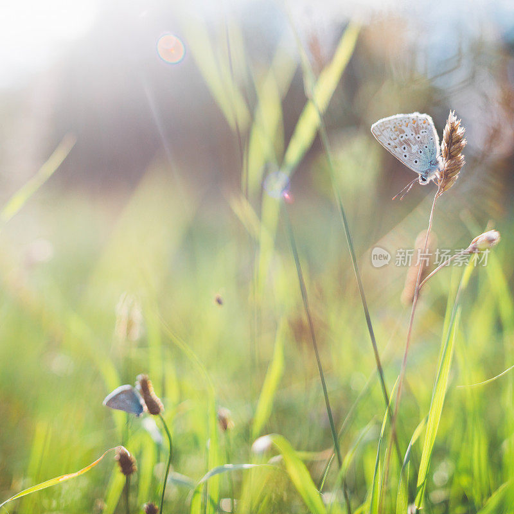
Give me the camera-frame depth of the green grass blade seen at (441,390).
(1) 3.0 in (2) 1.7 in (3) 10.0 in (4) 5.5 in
(4)
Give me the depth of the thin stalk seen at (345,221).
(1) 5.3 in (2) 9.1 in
(1)
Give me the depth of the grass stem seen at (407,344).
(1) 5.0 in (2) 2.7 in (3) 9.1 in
(1)
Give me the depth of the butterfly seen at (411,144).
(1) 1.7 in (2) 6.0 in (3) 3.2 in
(2)
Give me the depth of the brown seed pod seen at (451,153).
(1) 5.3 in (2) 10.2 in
(1)
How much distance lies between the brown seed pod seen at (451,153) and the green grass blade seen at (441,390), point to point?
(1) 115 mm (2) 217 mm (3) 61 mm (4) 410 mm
(3)
